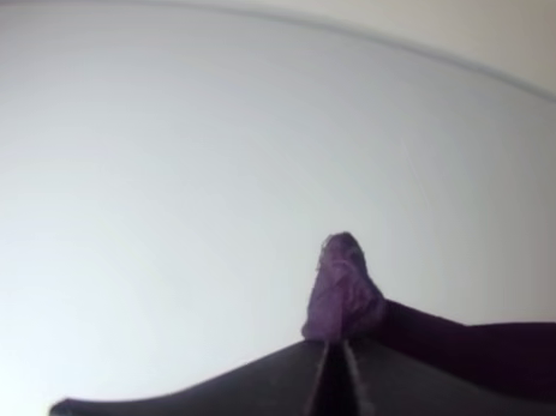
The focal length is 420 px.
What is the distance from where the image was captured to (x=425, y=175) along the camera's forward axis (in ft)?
2.958

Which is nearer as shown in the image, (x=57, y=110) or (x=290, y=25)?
(x=57, y=110)

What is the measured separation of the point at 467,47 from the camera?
97.9 cm

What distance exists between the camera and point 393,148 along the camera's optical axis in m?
0.889

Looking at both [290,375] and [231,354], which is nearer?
[290,375]

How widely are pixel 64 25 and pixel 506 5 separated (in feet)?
4.059

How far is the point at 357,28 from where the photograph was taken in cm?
89.2

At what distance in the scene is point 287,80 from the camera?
84.8 cm

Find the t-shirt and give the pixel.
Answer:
[346,294]

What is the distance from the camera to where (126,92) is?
0.766 m

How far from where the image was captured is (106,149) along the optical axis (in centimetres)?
74.5

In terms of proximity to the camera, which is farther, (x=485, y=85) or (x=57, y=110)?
(x=485, y=85)

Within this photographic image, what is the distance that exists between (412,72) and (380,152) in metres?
0.240

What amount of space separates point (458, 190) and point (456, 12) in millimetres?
516

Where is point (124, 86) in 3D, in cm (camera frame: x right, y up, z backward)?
(-31.1, 24.2, -76.6)

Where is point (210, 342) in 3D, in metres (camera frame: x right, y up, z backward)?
(-0.130, -0.248, -0.739)

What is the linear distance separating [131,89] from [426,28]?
725 mm

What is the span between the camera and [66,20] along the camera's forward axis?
74.7cm
